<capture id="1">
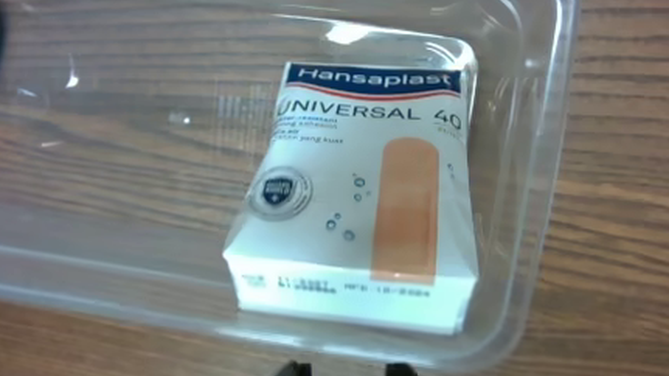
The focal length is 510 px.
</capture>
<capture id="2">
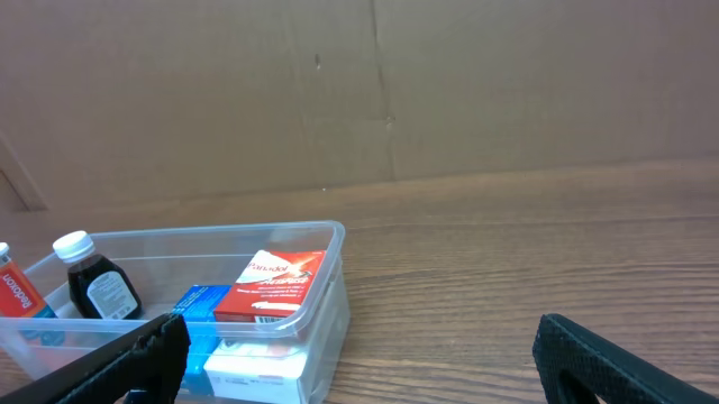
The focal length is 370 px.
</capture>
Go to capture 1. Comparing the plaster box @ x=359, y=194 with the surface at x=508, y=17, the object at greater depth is the surface at x=508, y=17.
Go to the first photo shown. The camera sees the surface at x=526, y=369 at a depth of 0.253 meters.
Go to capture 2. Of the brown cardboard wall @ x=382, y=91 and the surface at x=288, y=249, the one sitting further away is the brown cardboard wall @ x=382, y=91.
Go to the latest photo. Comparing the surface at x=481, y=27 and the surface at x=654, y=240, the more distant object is the surface at x=481, y=27.
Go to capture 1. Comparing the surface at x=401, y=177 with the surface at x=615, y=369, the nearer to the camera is the surface at x=401, y=177.
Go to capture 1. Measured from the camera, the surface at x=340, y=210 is 0.165 meters away.
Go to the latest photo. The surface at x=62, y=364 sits 0.311 meters from the camera.
